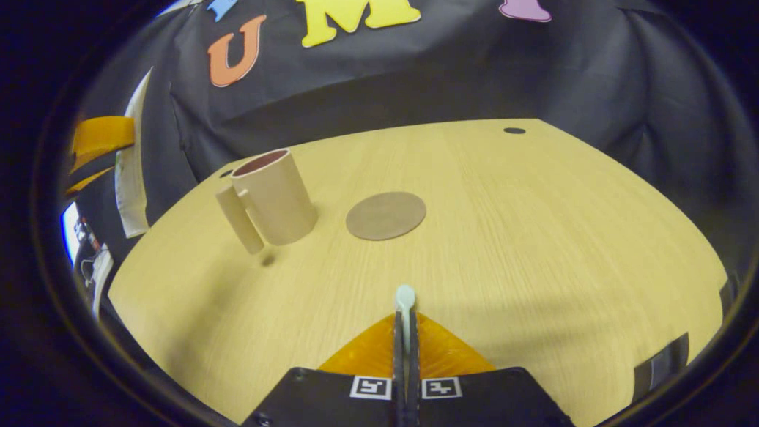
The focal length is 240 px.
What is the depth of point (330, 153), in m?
0.525
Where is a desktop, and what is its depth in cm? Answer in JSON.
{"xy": [562, 234], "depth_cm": 19.7}
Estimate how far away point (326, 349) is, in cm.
12.9
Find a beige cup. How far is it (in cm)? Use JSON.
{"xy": [276, 197], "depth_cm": 21.2}
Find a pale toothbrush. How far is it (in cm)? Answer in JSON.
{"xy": [405, 299], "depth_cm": 15.3}
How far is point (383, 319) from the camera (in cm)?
12.8
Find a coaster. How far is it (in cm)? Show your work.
Pixel: (386, 215)
Opposite edges: (346, 224), (425, 207)
Apparent size = √((425 - 346)² + (224 - 207)²) = 81 px
True size ≈ 9.4 cm
Depth = focal length · true size / apparent size = 240 · 9.4 / 81 = 27.9 cm
